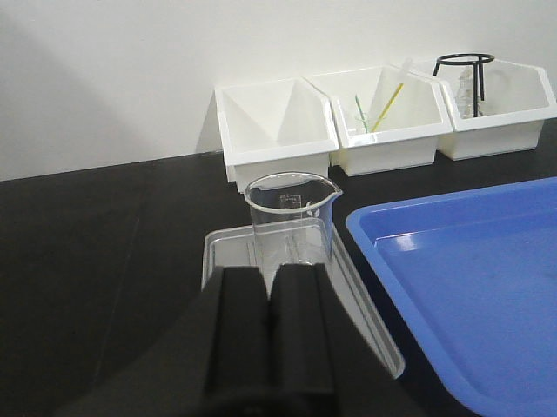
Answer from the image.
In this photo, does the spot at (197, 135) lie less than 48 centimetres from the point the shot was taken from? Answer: no
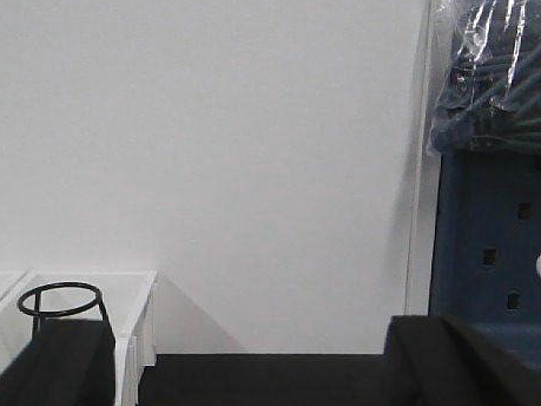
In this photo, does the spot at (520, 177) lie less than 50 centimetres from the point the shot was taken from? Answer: no
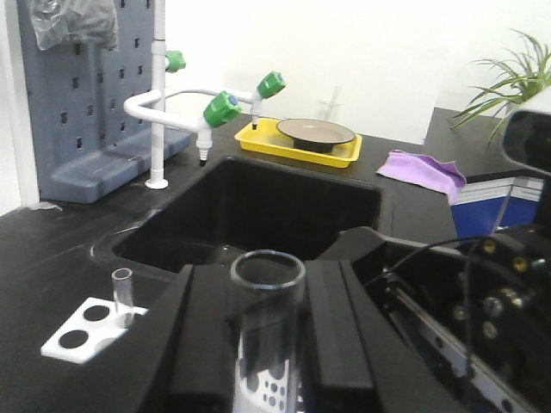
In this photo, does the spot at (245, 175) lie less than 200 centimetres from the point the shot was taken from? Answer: yes
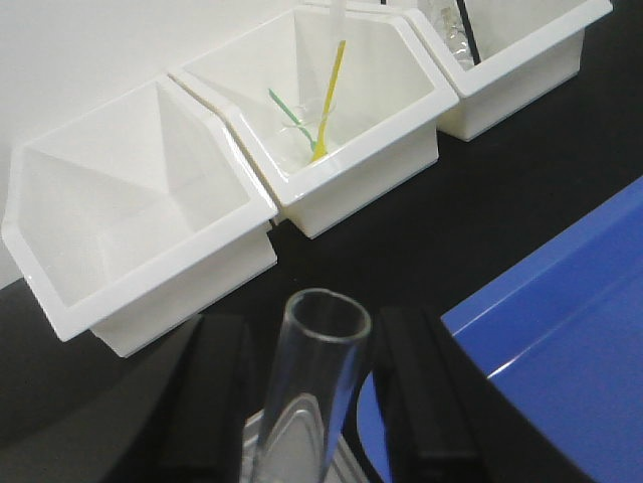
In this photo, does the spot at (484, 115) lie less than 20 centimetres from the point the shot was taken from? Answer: no
